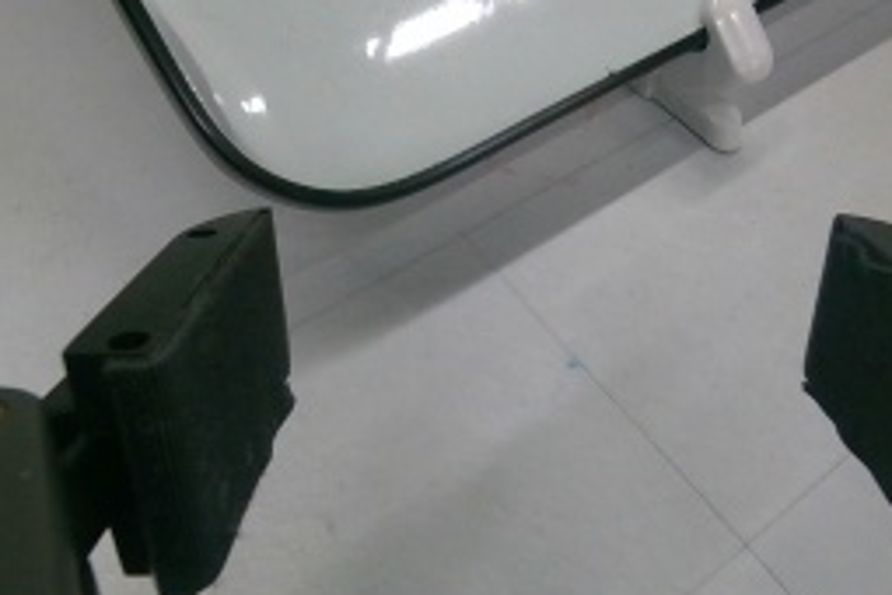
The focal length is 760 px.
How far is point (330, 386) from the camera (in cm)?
15.7
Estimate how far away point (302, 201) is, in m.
0.141
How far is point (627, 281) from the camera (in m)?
0.175
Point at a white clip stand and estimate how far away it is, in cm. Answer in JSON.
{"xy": [697, 82], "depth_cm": 18.8}
